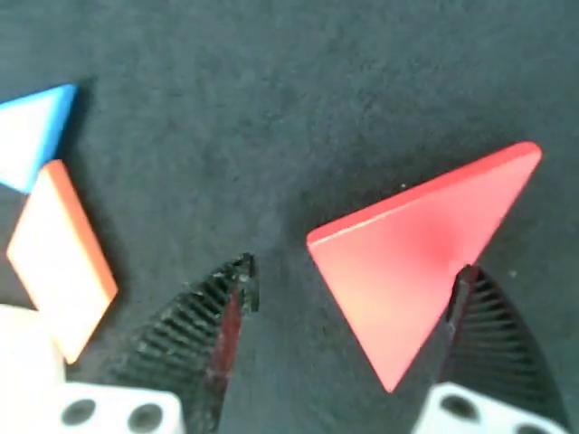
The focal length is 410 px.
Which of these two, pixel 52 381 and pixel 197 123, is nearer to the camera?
pixel 197 123

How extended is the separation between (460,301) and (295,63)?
75 mm

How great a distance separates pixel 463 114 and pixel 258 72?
2.26 inches

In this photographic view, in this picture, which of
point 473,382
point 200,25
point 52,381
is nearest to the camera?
point 473,382

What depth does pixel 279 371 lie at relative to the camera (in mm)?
159

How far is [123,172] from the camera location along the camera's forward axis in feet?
0.407

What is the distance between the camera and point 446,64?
0.108m

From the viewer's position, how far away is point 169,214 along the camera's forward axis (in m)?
0.130

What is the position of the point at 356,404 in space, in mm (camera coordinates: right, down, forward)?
(29, 78, 166)

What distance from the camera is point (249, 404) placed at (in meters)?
0.168

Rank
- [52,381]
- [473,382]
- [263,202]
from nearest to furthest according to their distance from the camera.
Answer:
[473,382]
[263,202]
[52,381]

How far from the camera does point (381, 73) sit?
109 millimetres

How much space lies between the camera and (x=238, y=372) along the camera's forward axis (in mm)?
160

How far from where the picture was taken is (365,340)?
14.4cm

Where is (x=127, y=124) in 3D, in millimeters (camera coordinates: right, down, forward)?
(-45, -25, 117)

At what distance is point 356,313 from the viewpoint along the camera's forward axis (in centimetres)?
13.8

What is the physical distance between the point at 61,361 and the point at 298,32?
14.7cm

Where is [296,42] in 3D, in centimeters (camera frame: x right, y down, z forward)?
(0.3, -4.4, 10.7)

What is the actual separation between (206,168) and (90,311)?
0.065 meters

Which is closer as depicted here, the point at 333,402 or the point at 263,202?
the point at 263,202

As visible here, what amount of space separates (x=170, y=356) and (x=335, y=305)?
0.228 ft

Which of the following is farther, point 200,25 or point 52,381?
point 52,381

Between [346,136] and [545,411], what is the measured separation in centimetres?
7.8
